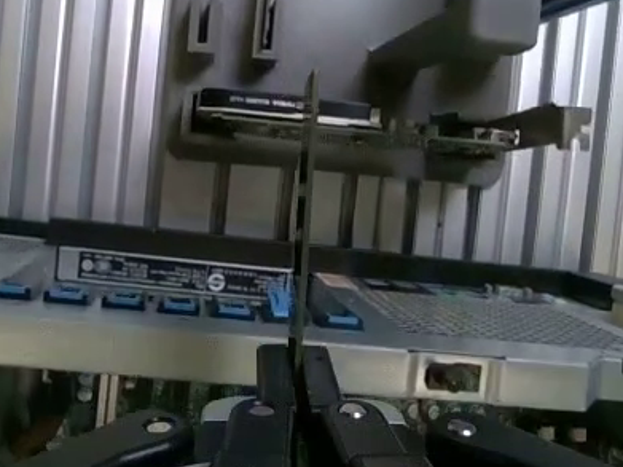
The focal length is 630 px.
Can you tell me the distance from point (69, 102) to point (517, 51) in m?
0.24

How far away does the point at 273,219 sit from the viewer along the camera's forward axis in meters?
0.39

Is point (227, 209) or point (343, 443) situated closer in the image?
point (343, 443)

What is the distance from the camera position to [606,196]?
0.43 meters

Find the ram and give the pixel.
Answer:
[305,209]

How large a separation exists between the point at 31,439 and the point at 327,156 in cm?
22.2

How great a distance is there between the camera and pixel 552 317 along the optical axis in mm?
324

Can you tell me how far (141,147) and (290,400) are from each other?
0.896 ft

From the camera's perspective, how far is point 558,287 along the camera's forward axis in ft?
1.32

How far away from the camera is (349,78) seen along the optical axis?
1.227 feet

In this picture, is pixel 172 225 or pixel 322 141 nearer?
pixel 322 141

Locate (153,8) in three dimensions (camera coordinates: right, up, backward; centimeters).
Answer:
(-9.3, 13.3, -35.5)

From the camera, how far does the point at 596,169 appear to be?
424mm

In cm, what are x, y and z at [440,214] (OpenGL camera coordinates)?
(8.0, 1.3, -40.6)

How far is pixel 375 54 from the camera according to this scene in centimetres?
36.4

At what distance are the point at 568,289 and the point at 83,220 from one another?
0.29 m

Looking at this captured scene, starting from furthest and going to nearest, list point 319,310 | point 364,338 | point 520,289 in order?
point 520,289, point 319,310, point 364,338

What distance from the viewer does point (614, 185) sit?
42.7 cm
